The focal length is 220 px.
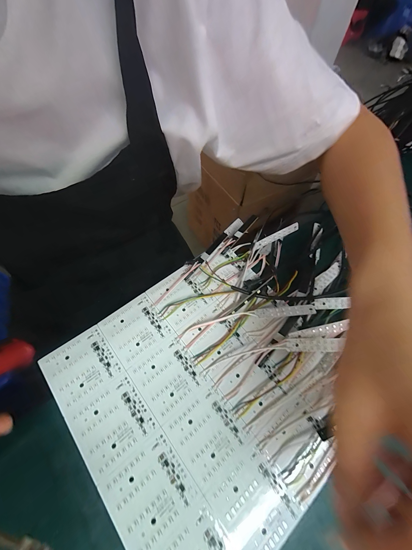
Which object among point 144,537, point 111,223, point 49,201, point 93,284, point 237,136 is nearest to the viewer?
point 144,537

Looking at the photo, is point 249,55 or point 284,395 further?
point 284,395

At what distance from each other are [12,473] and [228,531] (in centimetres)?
16.5

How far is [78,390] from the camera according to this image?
0.648 feet

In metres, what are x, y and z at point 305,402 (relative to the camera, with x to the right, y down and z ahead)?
(0.091, 0.117, 0.205)

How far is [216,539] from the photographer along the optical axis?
0.160 meters

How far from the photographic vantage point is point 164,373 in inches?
8.29

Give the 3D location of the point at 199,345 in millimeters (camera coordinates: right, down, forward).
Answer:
(-7, 71, 224)

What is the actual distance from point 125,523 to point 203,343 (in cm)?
13.8

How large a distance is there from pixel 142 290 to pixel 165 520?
243mm

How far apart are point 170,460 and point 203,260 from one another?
181 mm

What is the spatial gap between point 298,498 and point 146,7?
364 millimetres

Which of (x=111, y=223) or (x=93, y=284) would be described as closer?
(x=111, y=223)

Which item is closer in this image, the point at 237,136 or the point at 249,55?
the point at 249,55

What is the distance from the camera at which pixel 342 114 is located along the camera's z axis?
208mm

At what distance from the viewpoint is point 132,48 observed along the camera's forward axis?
0.484ft

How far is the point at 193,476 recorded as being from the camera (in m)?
0.176

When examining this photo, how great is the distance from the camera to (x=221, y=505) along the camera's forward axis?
169 mm

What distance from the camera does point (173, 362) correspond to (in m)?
0.215

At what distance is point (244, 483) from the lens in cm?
17.6

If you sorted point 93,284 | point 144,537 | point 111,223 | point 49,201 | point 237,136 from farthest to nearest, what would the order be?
point 93,284 → point 111,223 → point 237,136 → point 49,201 → point 144,537

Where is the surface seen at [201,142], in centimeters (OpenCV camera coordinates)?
(-0.4, -11.7, 19.8)

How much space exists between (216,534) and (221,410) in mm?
77
